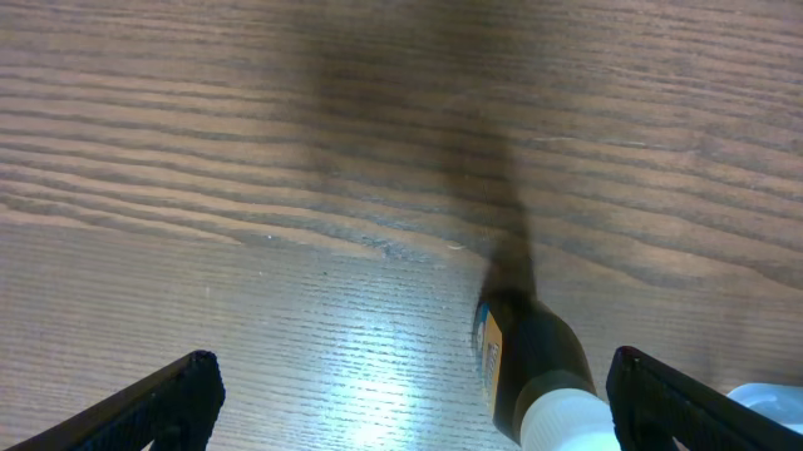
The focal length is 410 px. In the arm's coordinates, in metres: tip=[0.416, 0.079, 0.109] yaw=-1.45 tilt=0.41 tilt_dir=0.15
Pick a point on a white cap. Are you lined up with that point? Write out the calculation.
White cap: pixel (567, 424)
Where the gripper would land: (406, 280)
Gap right in the picture ≈ 0.044 m
Gap up in the picture ≈ -0.018 m
Picture right, in the arm's axes = (cos(yaw), sin(yaw)) = (cos(-1.45), sin(-1.45)) = (0.121, -0.993)
Picture up, in the arm's axes = (-sin(yaw), cos(yaw)) = (0.993, 0.121)
Move = gap right × picture right + gap up × picture up = 0.044 × (0.121, -0.993) + (-0.018) × (0.993, 0.121) = (-0.013, -0.046) m
Goal = tip + move = (0.416, 0.079) + (-0.013, -0.046) = (0.403, 0.033) m
Distance to move = √((-0.013)² + (-0.046)²) = 0.048 m
Lined up (within 0.02 m)? 0.048 ≥ 0.02, so no
